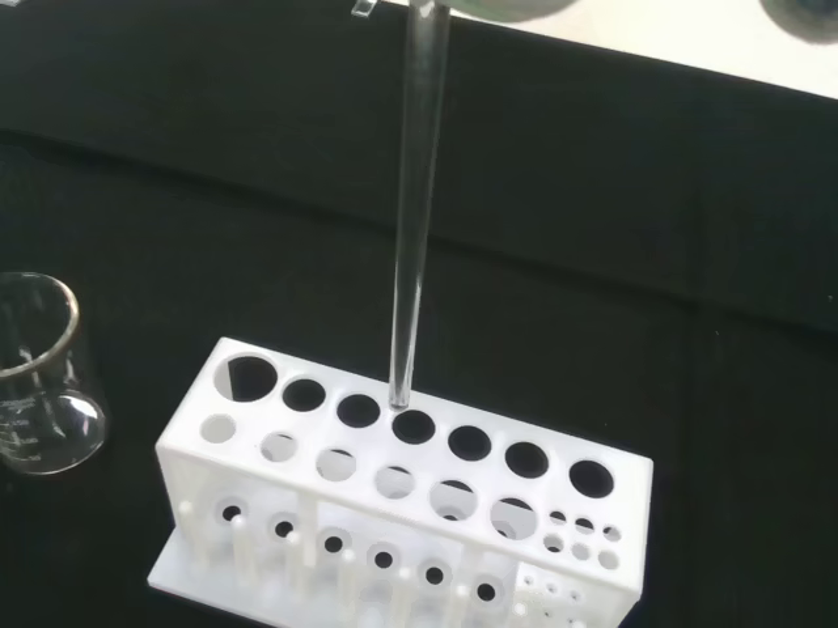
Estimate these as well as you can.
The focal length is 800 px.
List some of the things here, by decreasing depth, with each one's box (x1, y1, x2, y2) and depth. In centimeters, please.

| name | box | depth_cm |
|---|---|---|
| clear glass beaker | [0, 272, 107, 475] | 42.1 |
| white test tube rack | [149, 339, 652, 628] | 37.2 |

